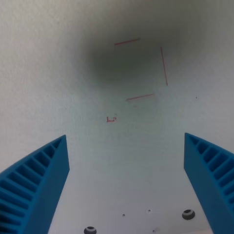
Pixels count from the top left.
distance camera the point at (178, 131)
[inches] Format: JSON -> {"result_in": 14.9}
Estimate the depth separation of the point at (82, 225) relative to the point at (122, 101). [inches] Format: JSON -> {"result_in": 2.8}
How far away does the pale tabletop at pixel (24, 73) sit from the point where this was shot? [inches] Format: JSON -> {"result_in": 13.9}
